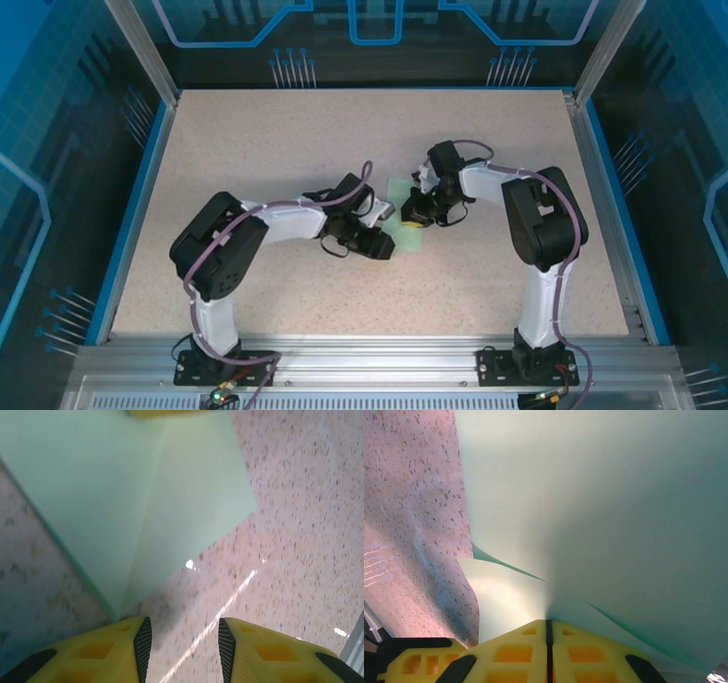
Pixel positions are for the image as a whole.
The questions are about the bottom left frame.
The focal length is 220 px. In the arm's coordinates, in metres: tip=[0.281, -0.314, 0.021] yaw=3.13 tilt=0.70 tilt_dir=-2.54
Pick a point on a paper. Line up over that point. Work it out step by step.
Paper: at (142, 484)
Going straight down, the gripper lands at: (171, 618)
Gap right in the picture ≈ -0.015 m
Gap up in the picture ≈ 0.059 m
Picture right, in the arm's axes = (cos(yaw), sin(yaw)) = (cos(3.13), sin(3.13)) = (-1.000, 0.012)
Picture up, in the arm's axes = (-sin(yaw), cos(yaw)) = (-0.012, -1.000)
Move = gap right × picture right + gap up × picture up = -0.015 × (-1.000, 0.012) + 0.059 × (-0.012, -1.000) = (0.014, -0.059) m
Target = tip + move = (0.281, -0.314) + (0.014, -0.059) = (0.295, -0.373) m
Length of the move = √(0.014² + (-0.059)²) = 0.061 m
Lined up to begin with (within 0.02 m)? 0.061 ≥ 0.02, so no
